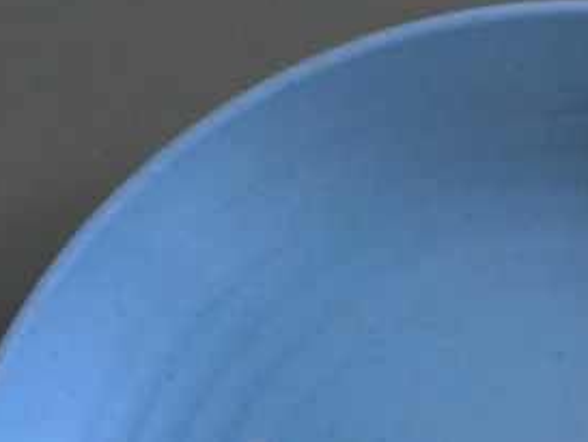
Is the surface at (322, 343) more distant from the camera than 20 in? (Y/N) N
For this image, is the camera closer to the surface at (44, 91) or not, when compared with the surface at (117, 249)? (Y/N) N
Give an estimate of the distance between the surface at (117, 404) and the surface at (365, 404). Measure in inches. A rough figure will do. That's roughly 2 in.
Camera-to-surface at (365, 404) range (inches)? A rough figure will do. It's roughly 8 in from the lens.
How far away from the viewer does the surface at (276, 63) sit (inches)? A rough figure will do. The surface at (276, 63) sits about 8 in away.
How far do you reckon the surface at (276, 63) is from the surface at (93, 279) (inches)? A rough figure will do. I'd say 2 in.
Checking: how far is the surface at (117, 404) from my camera right now (inches)? A rough figure will do. That's 8 in.
How far away does the surface at (93, 279) sit from the point where this was shot (inches)? A rough figure will do. Roughly 7 in.
